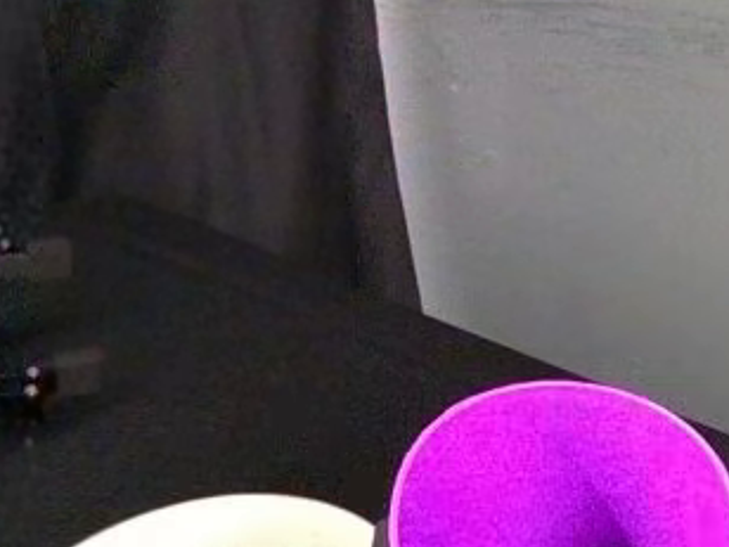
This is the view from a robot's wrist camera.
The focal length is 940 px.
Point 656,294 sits 83.1 centimetres from the camera.
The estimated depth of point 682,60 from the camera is 73.0 centimetres.
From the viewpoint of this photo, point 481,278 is 100.2 centimetres away.
